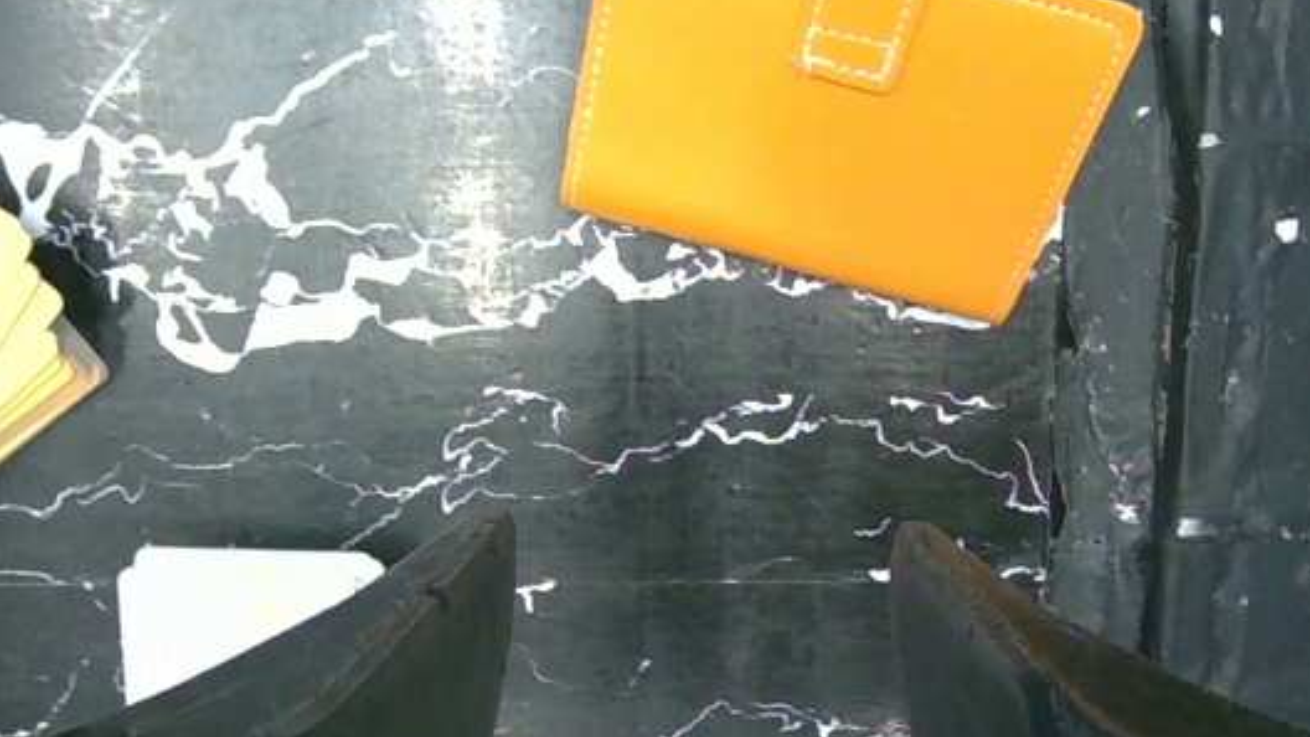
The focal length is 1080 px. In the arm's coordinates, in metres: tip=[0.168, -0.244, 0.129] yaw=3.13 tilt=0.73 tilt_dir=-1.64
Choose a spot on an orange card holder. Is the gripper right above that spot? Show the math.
Orange card holder: pixel (844, 83)
Going straight down, the gripper lands at: (677, 416)
Gap right in the picture ≈ 0.033 m
Gap up in the picture ≈ 0.073 m
Picture right, in the arm's axes = (cos(yaw), sin(yaw)) = (cos(3.13), sin(3.13)) = (-1.000, 0.012)
Picture up, in the arm's axes = (-sin(yaw), cos(yaw)) = (-0.012, -1.000)
Move = gap right * picture right + gap up * picture up = 0.033 * (-1.000, 0.012) + 0.073 * (-0.012, -1.000) = (-0.034, -0.073) m
Goal = tip + move = (0.168, -0.244) + (-0.034, -0.073) = (0.134, -0.317) m
Distance to move = sqrt((-0.034)^2 + (-0.073)^2) = 0.081 m
Lined up (within 0.02 m)? 0.081 >= 0.02, so no
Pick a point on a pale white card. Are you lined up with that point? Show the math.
Pale white card: pixel (209, 601)
Going straight down, the gripper lands at: (677, 416)
Gap right in the picture ≈ -0.107 m
Gap up in the picture ≈ -0.039 m
Picture right, in the arm's axes = (cos(yaw), sin(yaw)) = (cos(3.13), sin(3.13)) = (-1.000, 0.012)
Picture up, in the arm's axes = (-sin(yaw), cos(yaw)) = (-0.012, -1.000)
Move = gap right * picture right + gap up * picture up = -0.107 * (-1.000, 0.012) + (-0.039) * (-0.012, -1.000) = (0.107, 0.038) m
Goal = tip + move = (0.168, -0.244) + (0.107, 0.038) = (0.275, -0.206) m
Distance to move = sqrt(0.107^2 + 0.038^2) = 0.114 m
Lined up (within 0.02 m)? 0.114 >= 0.02, so no
